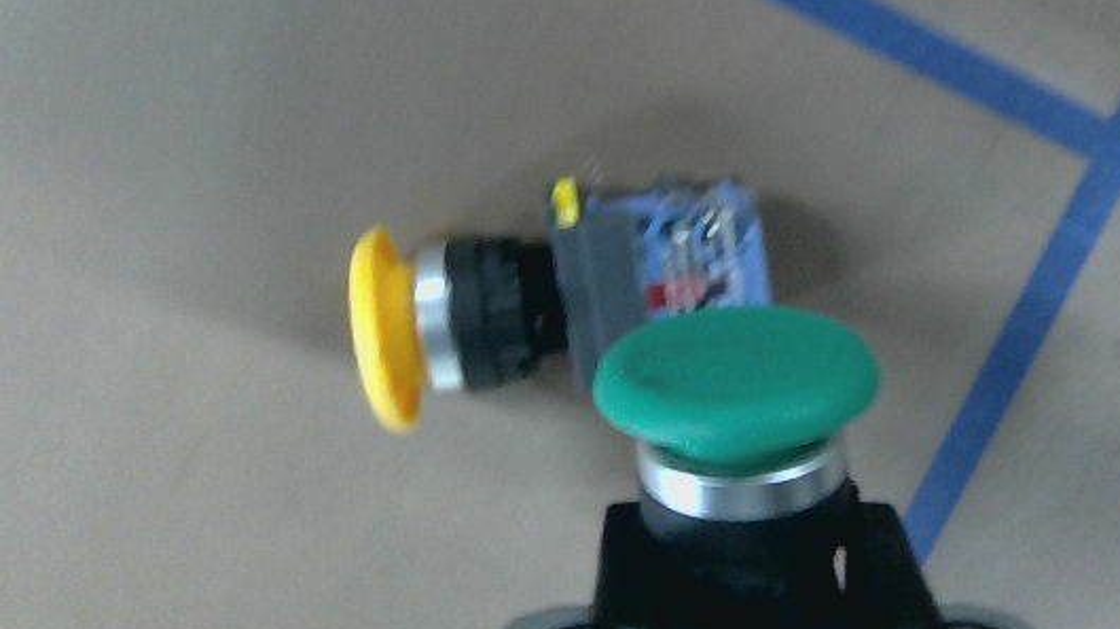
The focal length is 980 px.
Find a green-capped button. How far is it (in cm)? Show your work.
Location: (727, 388)
Edge pixels: (595, 390), (875, 390)
Size in the image = 875 - 595 = 280 px
Physical size ~ 4.0 cm
Distance from the camera = focal length * physical size / size in the image = 980 * 4.0 / 280 = 14.0 cm
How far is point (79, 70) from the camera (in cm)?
19.7
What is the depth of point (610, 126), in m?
0.205
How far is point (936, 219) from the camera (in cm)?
21.2
